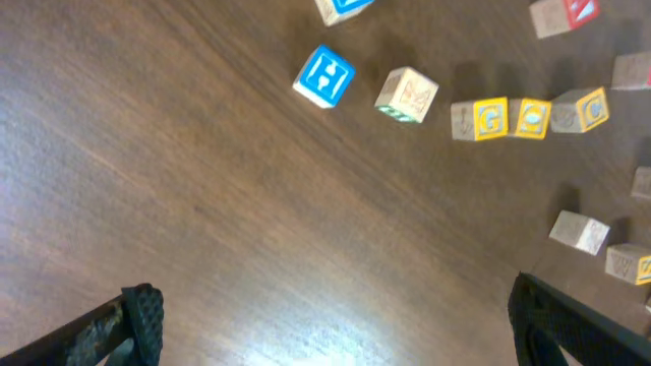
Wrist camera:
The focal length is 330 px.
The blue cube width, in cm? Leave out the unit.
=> 3.1
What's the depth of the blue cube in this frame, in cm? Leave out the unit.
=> 22.2
